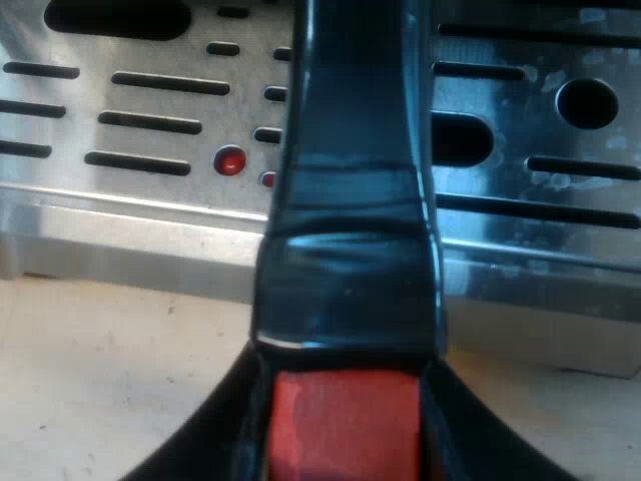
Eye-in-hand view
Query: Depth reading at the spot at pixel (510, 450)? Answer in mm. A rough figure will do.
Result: 72 mm.
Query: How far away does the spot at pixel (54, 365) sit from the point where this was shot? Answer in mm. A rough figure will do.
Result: 240 mm.
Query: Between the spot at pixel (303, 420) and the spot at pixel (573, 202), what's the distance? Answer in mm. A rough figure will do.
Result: 128 mm.
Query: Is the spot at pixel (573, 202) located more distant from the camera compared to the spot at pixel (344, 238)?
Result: Yes.
